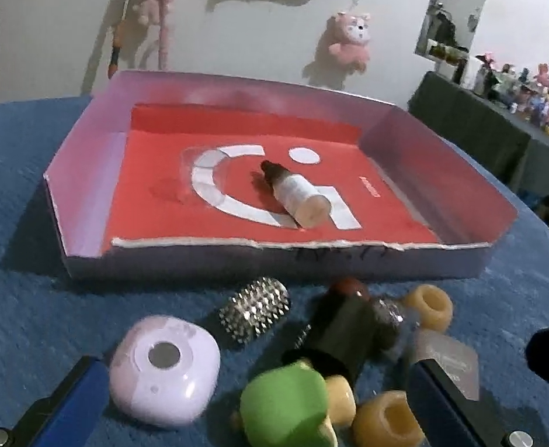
Who's closer to the camera, the dark shelf seen at (x=523, y=137) or pixel (x=386, y=302)?
Pixel (x=386, y=302)
Which of the lilac case seen at (x=163, y=380) or the dark cylinder seen at (x=339, y=339) is the shorter distance from the camera?
The lilac case
What is the distance between the camera and the studded roller seen at (x=254, y=312)? I need it in centimeters.
About 17.0 centimeters
How far is the dark shelf seen at (x=523, y=137) from the small bottle seen at (x=296, y=192)? I need it in centimeters.
About 107.3 centimeters
If you stretched a string from the studded roller seen at (x=254, y=312) straight to the lilac case seen at (x=163, y=380), how long would it be? I need it in centimeters.
About 5.7 centimeters
Estimate how far from the lens the green toy seen at (x=289, y=418) is. I need it in centimeters.
About 12.1 centimeters
Which is further off, the shallow red-floored box tray seen at (x=96, y=213) or pixel (x=393, y=335)?
The shallow red-floored box tray seen at (x=96, y=213)
What's the camera's distance to pixel (x=358, y=385)? I need it in centimeters.
About 17.0 centimeters
